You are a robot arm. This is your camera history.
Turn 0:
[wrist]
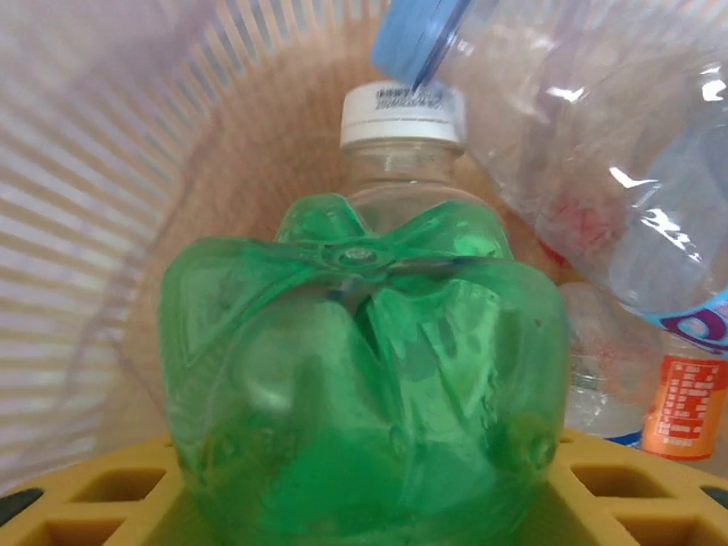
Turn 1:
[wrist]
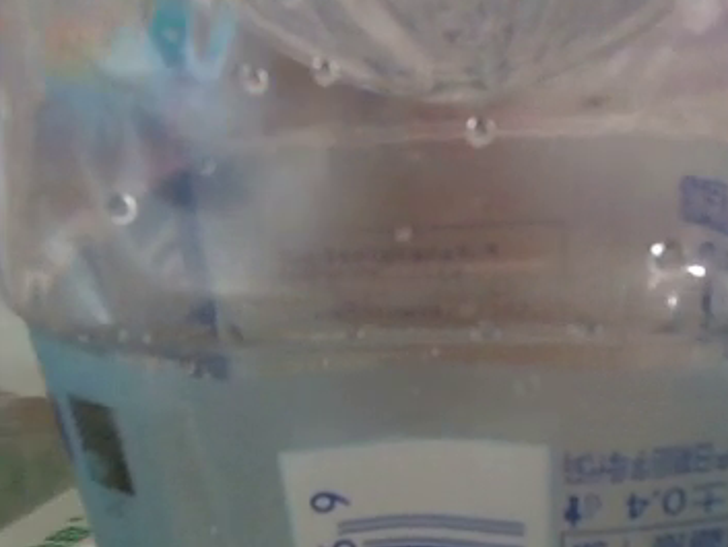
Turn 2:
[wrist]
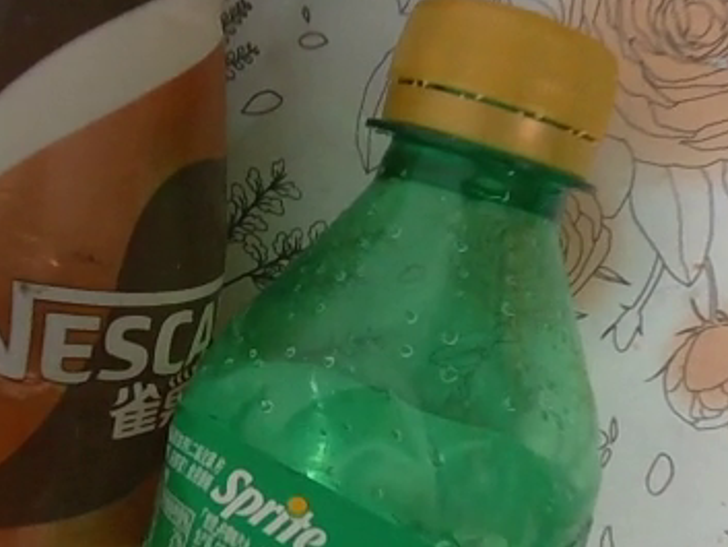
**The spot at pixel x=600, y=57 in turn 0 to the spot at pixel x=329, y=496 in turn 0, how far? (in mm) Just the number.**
149

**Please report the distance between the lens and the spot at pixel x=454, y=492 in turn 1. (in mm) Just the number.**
50

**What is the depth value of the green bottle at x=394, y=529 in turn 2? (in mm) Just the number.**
91

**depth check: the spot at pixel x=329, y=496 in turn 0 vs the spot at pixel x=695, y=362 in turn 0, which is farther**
spot at pixel x=695, y=362 in turn 0

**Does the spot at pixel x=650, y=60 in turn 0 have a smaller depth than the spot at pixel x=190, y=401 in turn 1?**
No.

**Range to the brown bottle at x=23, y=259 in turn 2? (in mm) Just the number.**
98

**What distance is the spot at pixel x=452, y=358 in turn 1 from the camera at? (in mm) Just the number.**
48

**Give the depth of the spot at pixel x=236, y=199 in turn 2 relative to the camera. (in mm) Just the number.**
143

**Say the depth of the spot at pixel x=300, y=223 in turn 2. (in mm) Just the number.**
141

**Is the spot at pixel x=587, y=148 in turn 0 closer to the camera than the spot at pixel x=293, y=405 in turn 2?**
No.

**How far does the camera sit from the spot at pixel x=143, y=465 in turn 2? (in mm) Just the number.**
113

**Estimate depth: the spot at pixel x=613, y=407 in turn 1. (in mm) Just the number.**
48

